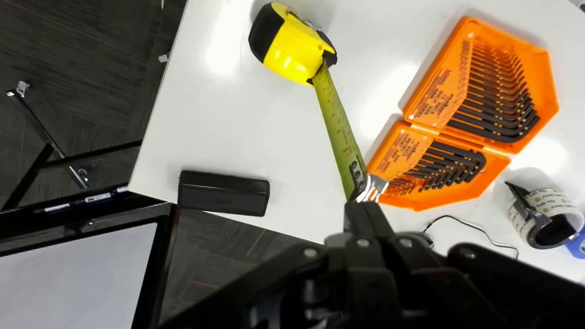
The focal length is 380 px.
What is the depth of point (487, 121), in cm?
49.2
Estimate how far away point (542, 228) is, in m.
0.589
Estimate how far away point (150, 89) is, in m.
1.569
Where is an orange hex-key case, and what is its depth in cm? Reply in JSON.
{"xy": [541, 76], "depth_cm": 45.4}
